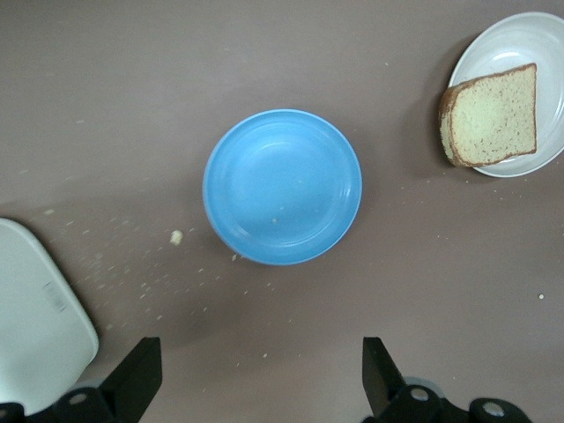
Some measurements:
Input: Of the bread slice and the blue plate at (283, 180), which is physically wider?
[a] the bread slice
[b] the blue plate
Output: [b]
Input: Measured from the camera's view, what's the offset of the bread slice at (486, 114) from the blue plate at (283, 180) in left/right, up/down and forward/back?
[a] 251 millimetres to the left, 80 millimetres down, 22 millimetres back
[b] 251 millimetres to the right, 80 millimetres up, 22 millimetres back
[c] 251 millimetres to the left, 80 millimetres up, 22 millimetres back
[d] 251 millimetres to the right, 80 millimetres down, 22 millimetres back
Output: [b]
